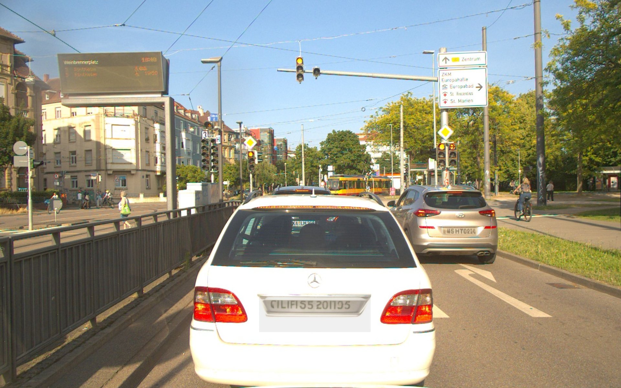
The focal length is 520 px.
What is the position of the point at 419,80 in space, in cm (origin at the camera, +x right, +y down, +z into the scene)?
(385, -389, 1929)

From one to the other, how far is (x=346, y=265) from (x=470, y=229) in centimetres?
776

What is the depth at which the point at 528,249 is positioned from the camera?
11994 millimetres

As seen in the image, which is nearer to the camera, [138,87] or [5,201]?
[138,87]

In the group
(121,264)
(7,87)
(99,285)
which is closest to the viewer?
(99,285)

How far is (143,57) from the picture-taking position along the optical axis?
833 cm

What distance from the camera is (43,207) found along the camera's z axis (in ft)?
160

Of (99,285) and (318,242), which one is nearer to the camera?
(318,242)

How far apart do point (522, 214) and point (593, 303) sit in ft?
45.0

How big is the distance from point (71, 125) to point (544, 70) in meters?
68.6

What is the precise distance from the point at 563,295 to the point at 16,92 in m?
55.2

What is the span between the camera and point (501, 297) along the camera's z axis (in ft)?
25.0

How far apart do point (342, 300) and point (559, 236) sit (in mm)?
11978

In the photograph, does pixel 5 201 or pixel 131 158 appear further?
pixel 131 158

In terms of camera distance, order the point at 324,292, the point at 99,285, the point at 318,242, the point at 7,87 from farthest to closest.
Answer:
the point at 7,87 → the point at 99,285 → the point at 318,242 → the point at 324,292

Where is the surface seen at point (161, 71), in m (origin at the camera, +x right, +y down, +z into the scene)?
(-2.47, -1.82, 8.36)

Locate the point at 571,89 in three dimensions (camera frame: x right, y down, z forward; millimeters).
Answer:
(12998, -4907, 26528)

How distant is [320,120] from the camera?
58207 mm

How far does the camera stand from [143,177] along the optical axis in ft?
251

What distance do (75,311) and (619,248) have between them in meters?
10.5

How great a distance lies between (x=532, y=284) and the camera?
876 cm

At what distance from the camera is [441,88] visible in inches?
750

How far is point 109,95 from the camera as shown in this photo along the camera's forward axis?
8444 millimetres
